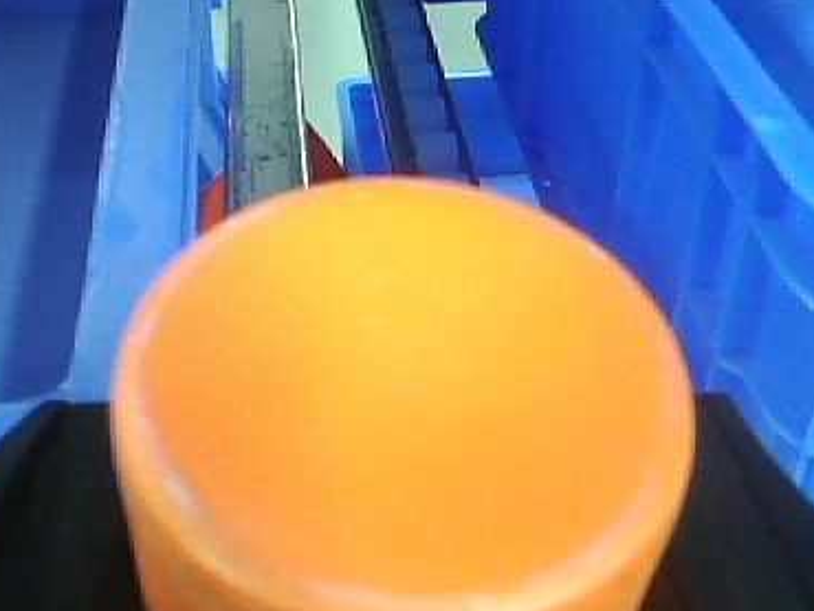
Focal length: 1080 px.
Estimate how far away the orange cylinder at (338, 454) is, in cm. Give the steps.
Actual size ≈ 4.5 cm
Endpoints: (115, 454), (694, 454)
Size in pixels = 694 - 115 = 579 px
Distance from the camera = focal length · actual size / size in pixels = 1080 · 4.5 / 579 = 8.4 cm
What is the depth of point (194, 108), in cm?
25.5
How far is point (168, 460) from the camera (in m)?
0.08
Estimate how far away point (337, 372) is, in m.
0.09
